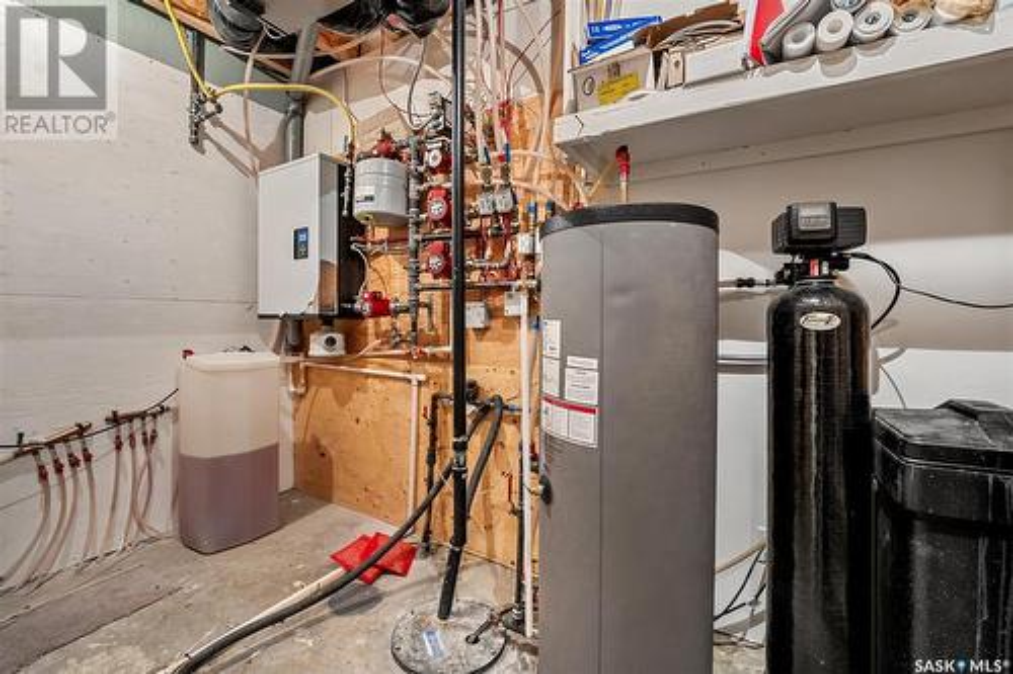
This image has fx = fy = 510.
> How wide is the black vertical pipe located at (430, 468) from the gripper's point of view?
Around 0.03m.
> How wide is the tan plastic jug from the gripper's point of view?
Around 0.39m.
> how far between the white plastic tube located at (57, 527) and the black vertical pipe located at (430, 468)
Around 1.40m.
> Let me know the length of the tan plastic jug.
Around 0.79m.
